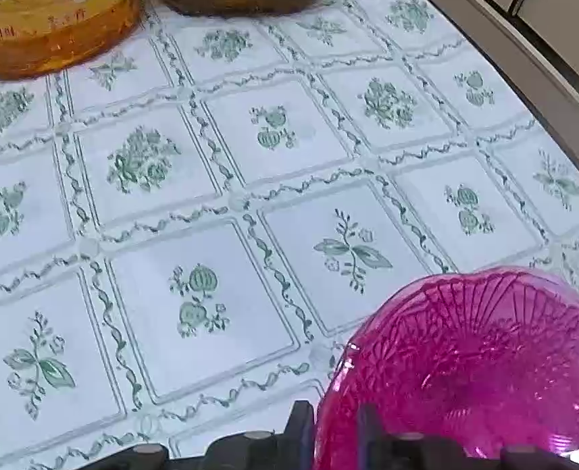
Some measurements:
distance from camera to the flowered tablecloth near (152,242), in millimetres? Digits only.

260

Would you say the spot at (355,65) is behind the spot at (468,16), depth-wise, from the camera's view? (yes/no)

no

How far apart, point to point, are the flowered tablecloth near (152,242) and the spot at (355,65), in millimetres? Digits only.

211

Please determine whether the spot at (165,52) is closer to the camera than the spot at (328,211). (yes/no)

no

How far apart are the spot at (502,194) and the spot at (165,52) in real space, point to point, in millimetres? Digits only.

265

